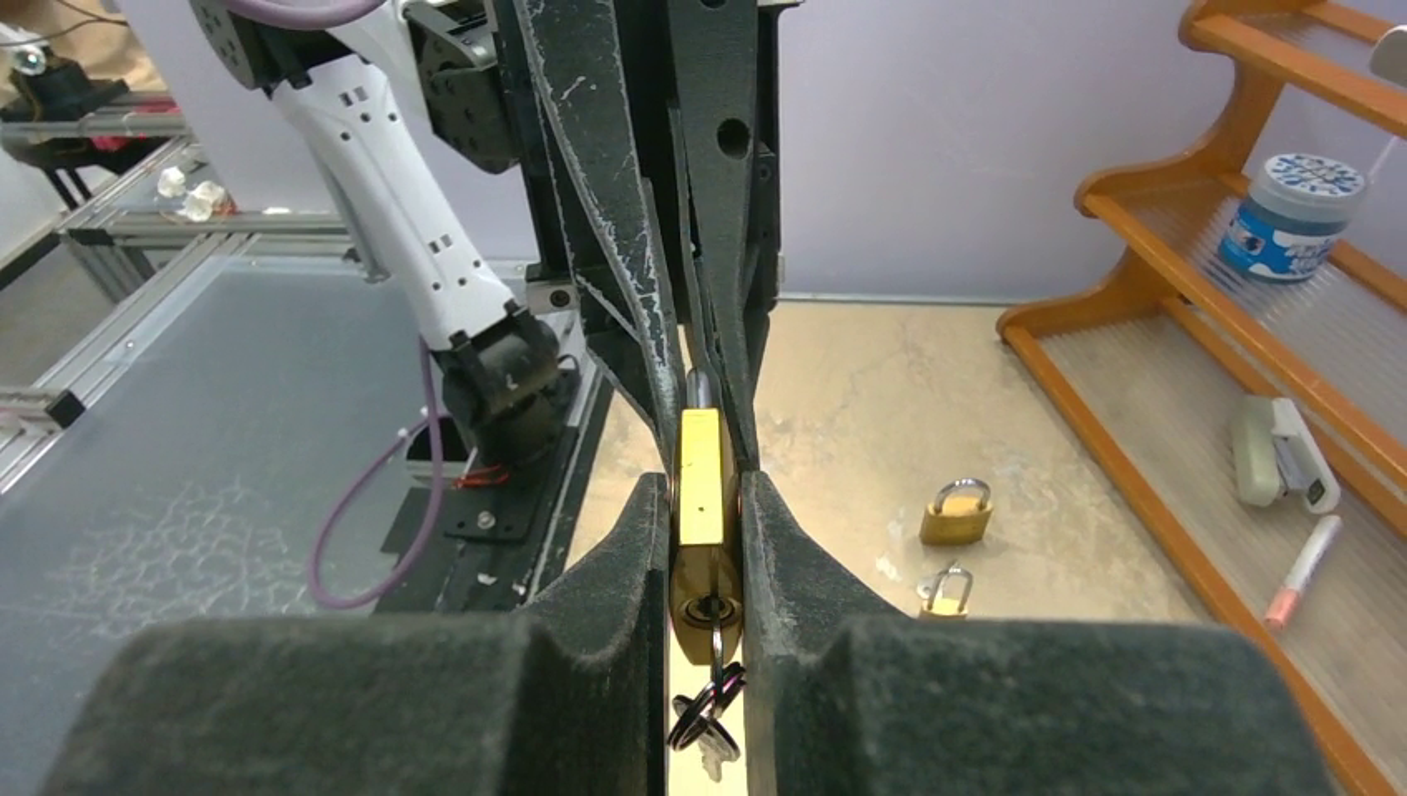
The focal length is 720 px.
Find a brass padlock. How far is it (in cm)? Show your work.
Location: (959, 509)
Edges: (926, 511), (991, 511)
Apparent size = 991 - 926 = 65 px
True size ≈ 4.7 cm
Depth = focal length · true size / apparent size = 720 · 4.7 / 65 = 52.1 cm
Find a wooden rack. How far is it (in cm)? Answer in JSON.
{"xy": [1286, 335], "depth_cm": 48.7}
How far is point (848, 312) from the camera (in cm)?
76.7
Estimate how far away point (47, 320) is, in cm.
226.0
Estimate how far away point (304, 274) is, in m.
0.872
